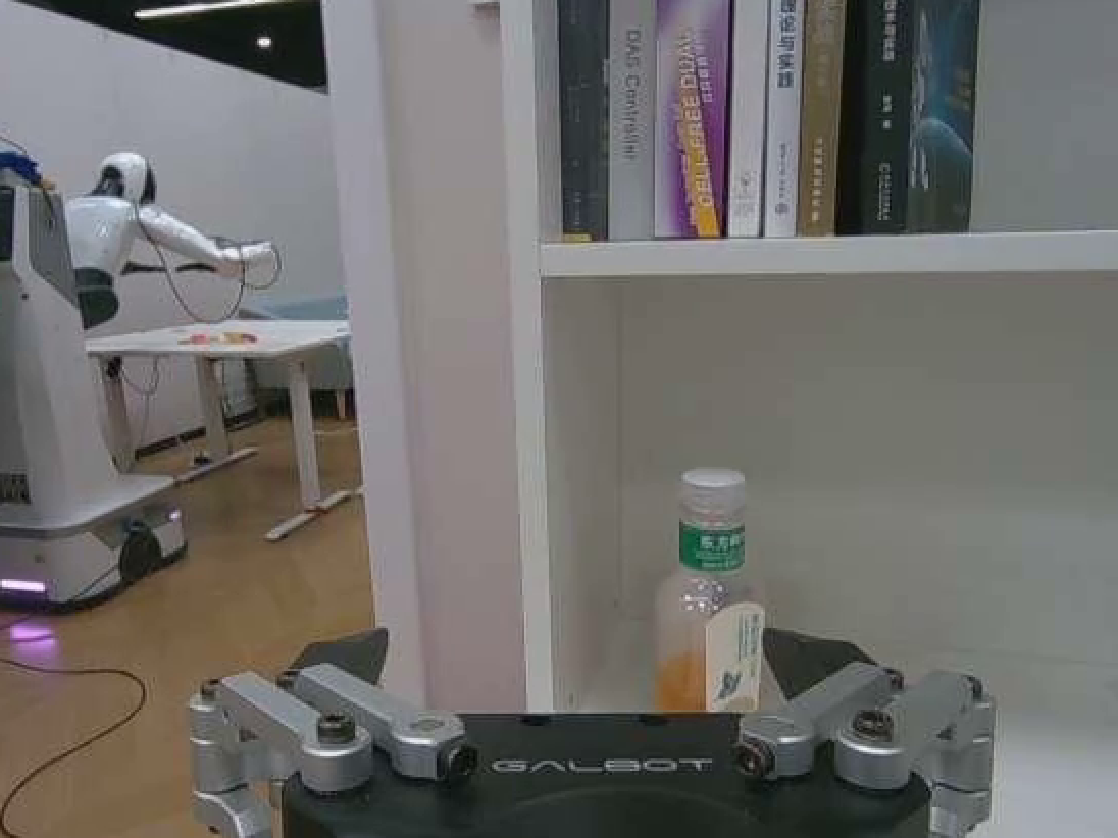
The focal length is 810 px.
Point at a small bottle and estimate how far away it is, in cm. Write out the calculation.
Location: (706, 582)
Endpoints: (660, 588), (751, 592)
Size in pixels = √((751 − 660)² + (592 − 588)²) = 91 px
Real size ≈ 5.4 cm
Depth = focal length × real size ÷ size in pixels = 810 × 5.4 ÷ 91 = 48.1 cm
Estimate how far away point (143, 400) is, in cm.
395.7
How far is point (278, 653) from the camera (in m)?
2.061
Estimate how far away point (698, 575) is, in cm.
46.5
